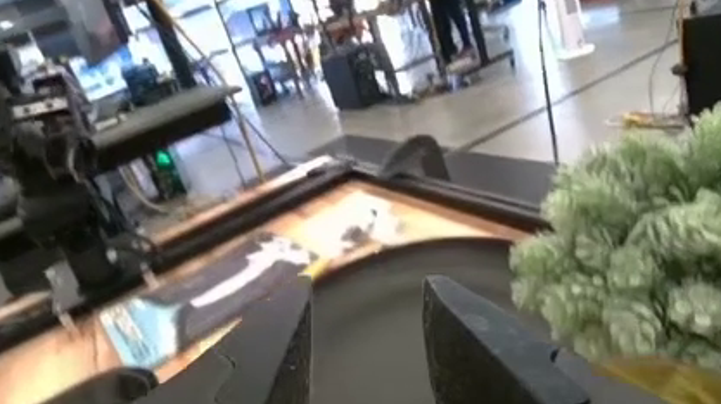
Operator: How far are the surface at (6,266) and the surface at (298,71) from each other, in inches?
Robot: about 177.0 in
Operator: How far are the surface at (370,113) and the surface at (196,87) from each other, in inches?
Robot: about 135.8 in
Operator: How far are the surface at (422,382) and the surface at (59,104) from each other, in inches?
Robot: about 16.0 in
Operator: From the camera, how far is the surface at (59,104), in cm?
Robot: about 50.2 cm
